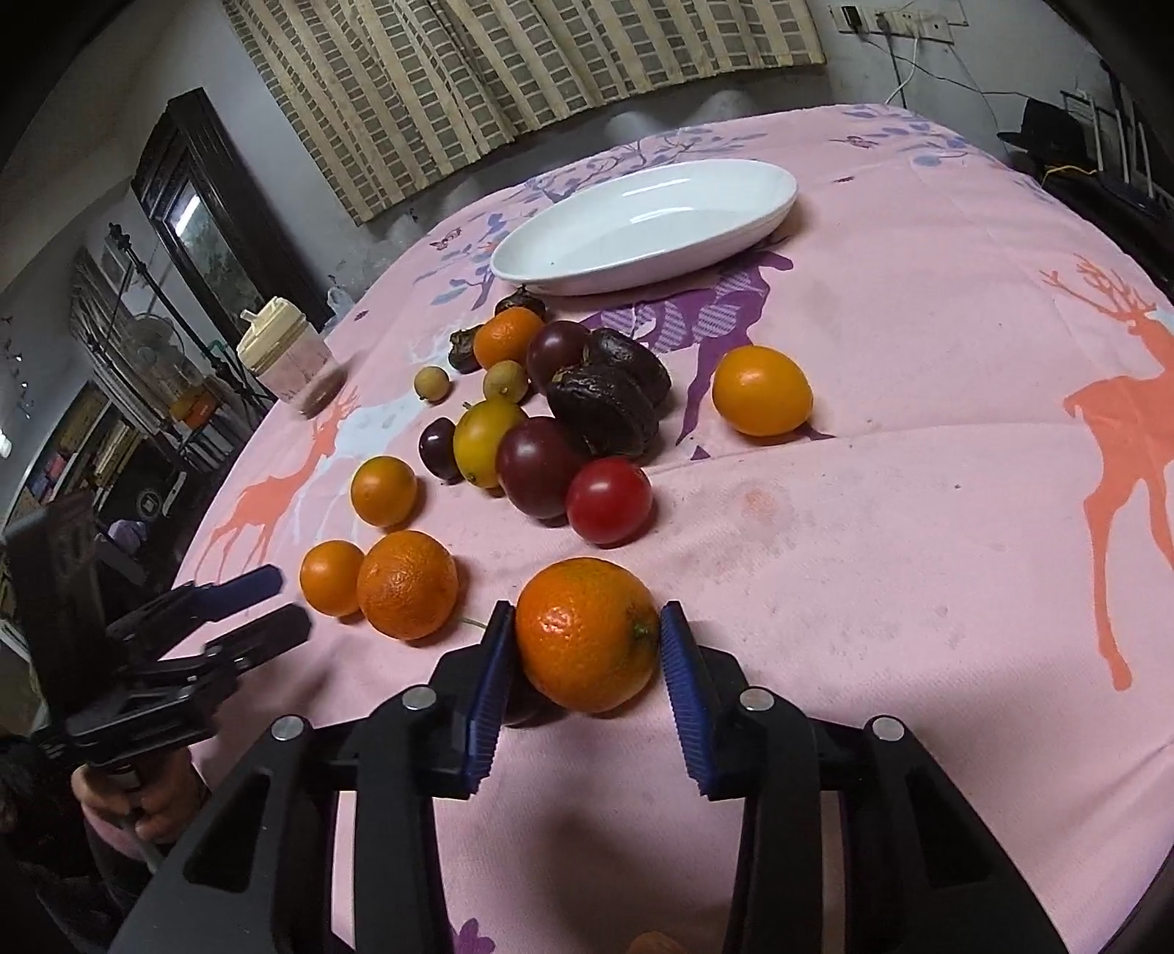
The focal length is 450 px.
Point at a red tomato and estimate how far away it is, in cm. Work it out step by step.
Pixel: (610, 500)
Edges: (566, 513), (654, 491)
Size in pixels = √((654 - 566)² + (513 - 491)²) = 91 px
True size ≈ 3.1 cm
Distance = focal length · true size / size in pixels = 450 · 3.1 / 91 = 15.3 cm
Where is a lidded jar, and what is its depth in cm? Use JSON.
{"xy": [290, 360], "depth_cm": 35.8}
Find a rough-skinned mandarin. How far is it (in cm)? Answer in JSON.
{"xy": [588, 635], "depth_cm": 10.5}
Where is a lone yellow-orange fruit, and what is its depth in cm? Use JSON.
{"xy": [764, 390], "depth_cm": 14.9}
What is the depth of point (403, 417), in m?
0.301
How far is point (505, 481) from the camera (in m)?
0.174
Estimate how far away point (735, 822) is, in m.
0.088
